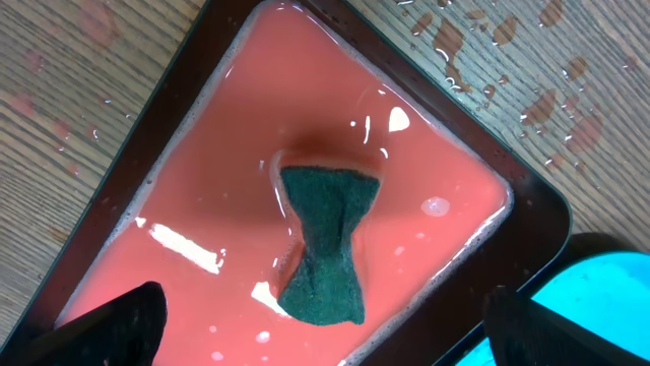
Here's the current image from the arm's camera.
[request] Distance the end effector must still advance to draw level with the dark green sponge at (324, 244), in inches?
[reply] About 2.6 inches
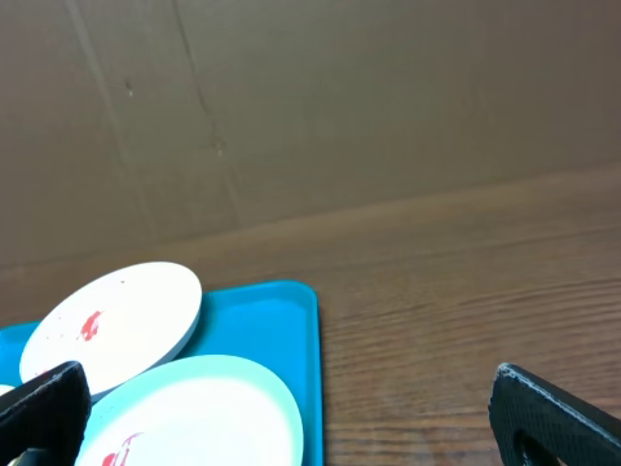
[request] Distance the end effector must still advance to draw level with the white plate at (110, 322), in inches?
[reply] About 11.9 inches
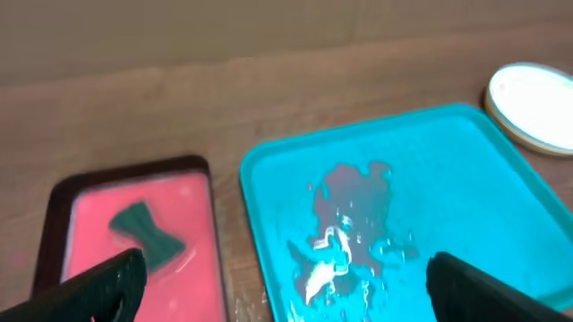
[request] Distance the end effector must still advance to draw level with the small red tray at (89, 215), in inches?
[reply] About 8.7 inches
